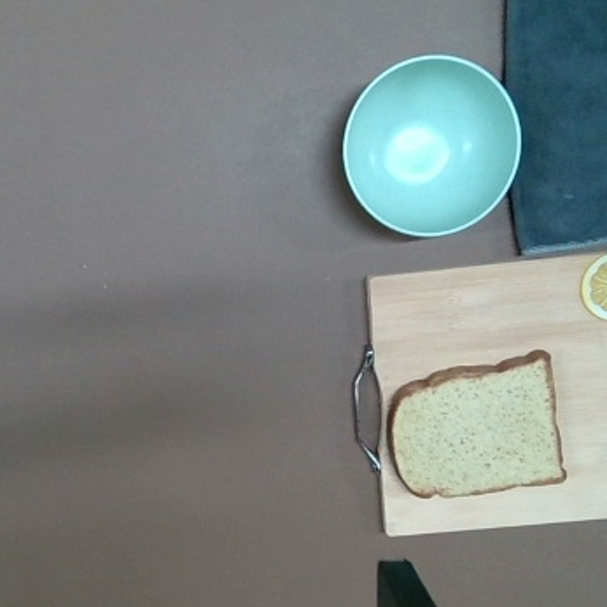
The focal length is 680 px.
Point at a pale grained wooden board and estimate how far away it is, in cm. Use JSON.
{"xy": [487, 313], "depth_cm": 57.0}
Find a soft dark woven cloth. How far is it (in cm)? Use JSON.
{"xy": [583, 16], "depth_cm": 53.0}
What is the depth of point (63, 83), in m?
0.557
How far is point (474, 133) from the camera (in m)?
0.529
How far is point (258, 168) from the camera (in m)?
0.564
